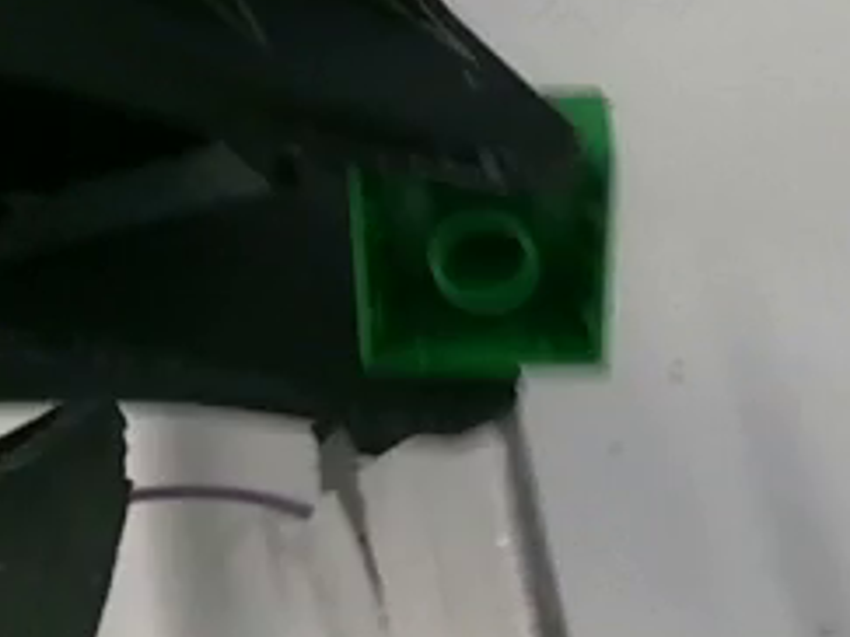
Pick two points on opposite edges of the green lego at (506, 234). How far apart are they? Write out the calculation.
Real size ≈ 3.1 cm
Opposite edges: (351, 234), (610, 234)
Size in pixels = 610 − 351 = 259 px
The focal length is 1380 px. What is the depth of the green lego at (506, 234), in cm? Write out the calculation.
Distance = focal length × real size / size in pixels = 1380 × 3.1 / 259 = 16.5 cm
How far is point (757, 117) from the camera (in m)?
0.499
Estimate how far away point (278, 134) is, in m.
0.151
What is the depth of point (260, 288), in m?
0.190
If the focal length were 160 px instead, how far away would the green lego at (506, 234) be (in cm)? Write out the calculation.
Distance = focal length × real size / size in pixels = 160 × 3.1 / 259 = 1.9 cm
